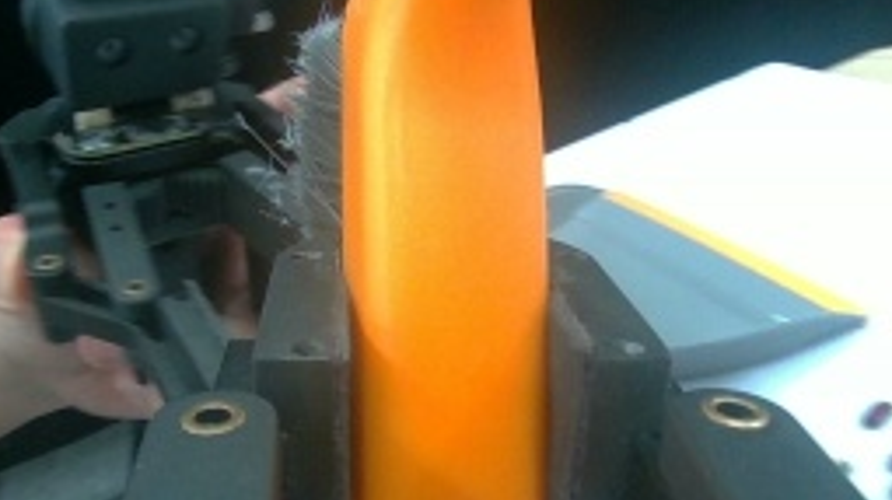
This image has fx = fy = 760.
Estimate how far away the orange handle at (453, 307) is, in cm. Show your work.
Physical size ≈ 2.1 cm
Edges: (351, 307), (543, 307)
Size in the image = 543 - 351 = 192 px
Distance from the camera = focal length × physical size / size in the image = 760 × 2.1 / 192 = 8.3 cm
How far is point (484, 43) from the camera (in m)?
0.079
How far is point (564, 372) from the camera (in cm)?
8.1
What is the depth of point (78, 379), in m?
0.299
